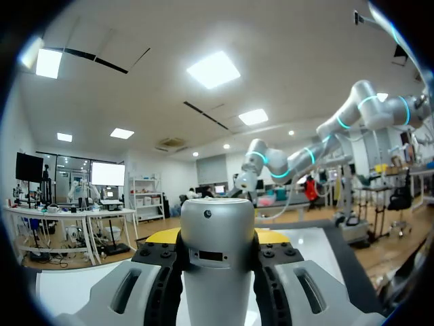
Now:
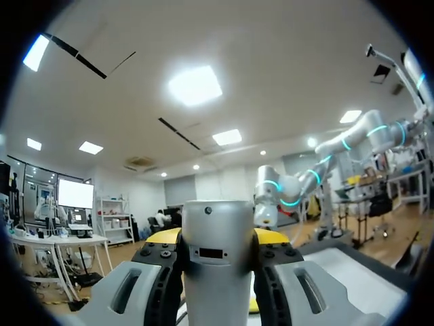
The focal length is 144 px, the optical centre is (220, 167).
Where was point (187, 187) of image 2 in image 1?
[218, 166]
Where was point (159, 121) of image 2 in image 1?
[184, 104]
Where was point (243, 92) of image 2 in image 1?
[261, 73]
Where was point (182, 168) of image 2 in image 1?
[212, 148]
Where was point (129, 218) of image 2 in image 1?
[160, 196]
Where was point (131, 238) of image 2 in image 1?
[162, 215]
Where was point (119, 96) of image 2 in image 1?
[143, 86]
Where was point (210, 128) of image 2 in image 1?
[235, 108]
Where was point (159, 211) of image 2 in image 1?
[191, 189]
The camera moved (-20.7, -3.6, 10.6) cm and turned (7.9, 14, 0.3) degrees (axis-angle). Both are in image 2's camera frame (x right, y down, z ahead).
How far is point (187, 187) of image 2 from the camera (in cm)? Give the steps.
In image 1: (218, 166)
Lens distortion: small
Corrected for the turn = (218, 166) rotated by (-7.9, -14, -0.3) degrees = (182, 186)
Shift in x = 182 − 187 = -5 px, too small to triangulate
Depth by eye ≈ 567.7 cm
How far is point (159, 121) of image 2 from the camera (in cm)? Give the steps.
In image 1: (184, 104)
Lens distortion: too large to triangulate
Depth by eye ≈ 236.6 cm
